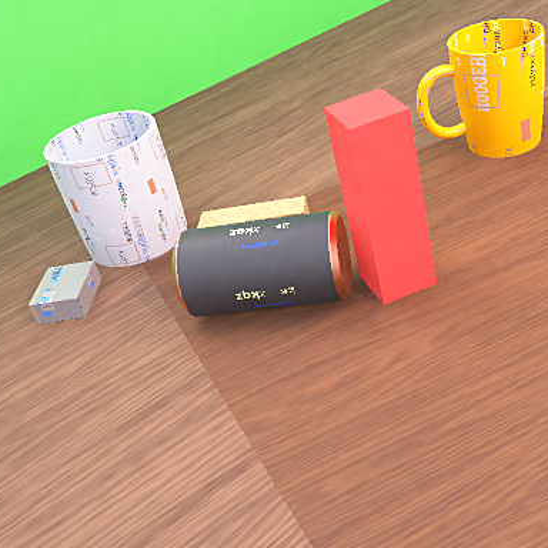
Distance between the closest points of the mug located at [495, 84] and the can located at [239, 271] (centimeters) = 16
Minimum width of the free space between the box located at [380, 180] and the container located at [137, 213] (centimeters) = 19
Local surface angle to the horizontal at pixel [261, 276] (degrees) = 71
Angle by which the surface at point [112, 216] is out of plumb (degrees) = 1
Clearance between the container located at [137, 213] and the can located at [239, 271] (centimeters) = 8
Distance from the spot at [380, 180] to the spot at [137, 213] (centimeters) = 24
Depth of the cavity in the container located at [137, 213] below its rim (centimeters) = 10
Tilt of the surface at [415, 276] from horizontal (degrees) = 90
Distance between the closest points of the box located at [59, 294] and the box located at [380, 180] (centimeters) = 22
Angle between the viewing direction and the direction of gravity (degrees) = 57
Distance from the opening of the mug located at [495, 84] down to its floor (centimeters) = 10
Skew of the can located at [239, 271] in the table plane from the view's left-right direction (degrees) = 8
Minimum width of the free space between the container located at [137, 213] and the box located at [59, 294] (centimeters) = 2
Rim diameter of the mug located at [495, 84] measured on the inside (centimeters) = 8
